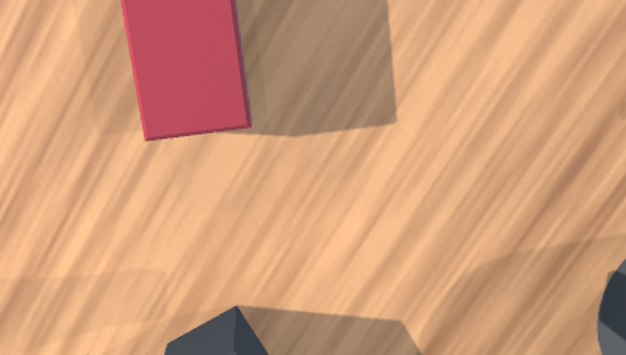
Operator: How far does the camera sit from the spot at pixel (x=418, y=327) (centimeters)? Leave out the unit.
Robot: 19.7
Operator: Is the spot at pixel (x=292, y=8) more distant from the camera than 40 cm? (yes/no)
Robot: No
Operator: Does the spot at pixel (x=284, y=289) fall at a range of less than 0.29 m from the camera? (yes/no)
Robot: Yes
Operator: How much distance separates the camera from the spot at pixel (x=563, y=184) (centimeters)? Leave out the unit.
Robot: 19.0
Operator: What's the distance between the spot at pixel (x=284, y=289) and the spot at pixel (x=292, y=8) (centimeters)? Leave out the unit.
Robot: 9.3
